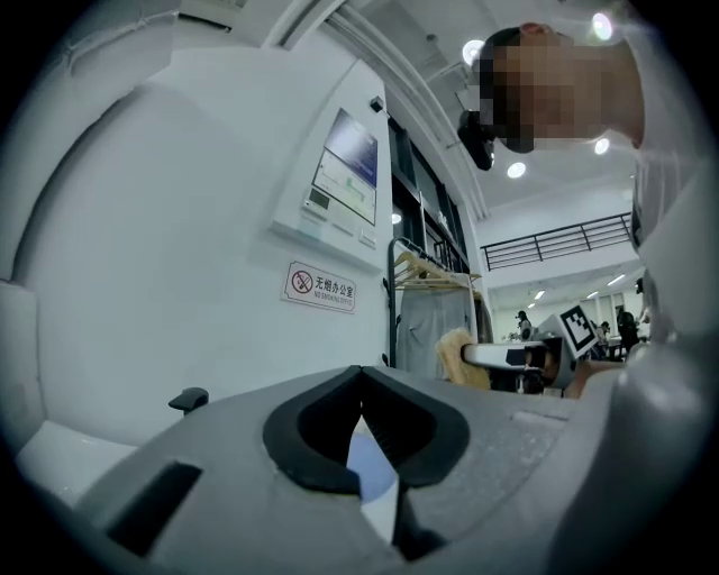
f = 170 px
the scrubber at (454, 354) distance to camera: 19 cm
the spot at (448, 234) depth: 260 cm
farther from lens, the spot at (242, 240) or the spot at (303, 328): the spot at (303, 328)
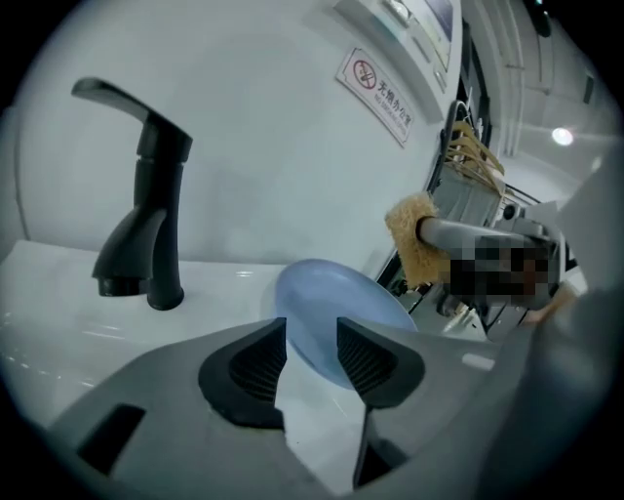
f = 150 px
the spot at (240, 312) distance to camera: 17 cm
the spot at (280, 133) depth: 19 cm
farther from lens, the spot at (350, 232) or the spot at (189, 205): the spot at (350, 232)
